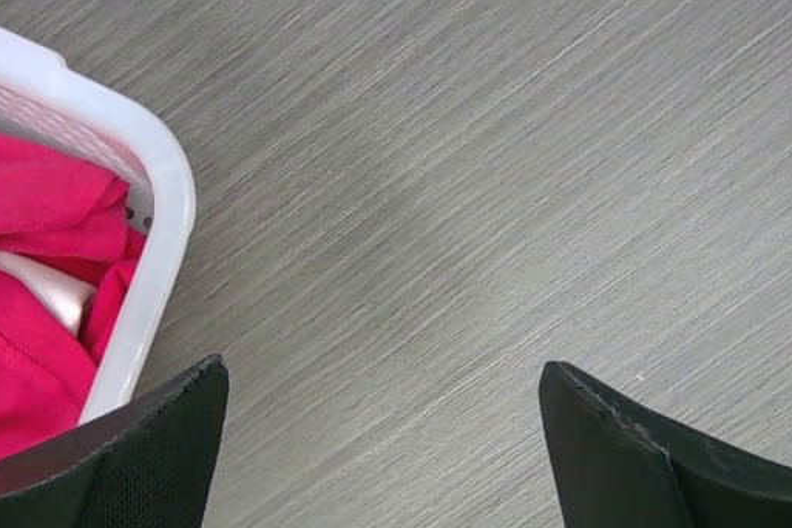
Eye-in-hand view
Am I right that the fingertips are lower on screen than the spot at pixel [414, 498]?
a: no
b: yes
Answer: a
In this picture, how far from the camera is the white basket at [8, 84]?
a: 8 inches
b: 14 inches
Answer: a
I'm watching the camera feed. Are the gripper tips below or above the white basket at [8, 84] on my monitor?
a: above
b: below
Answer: b
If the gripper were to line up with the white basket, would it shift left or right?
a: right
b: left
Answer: b
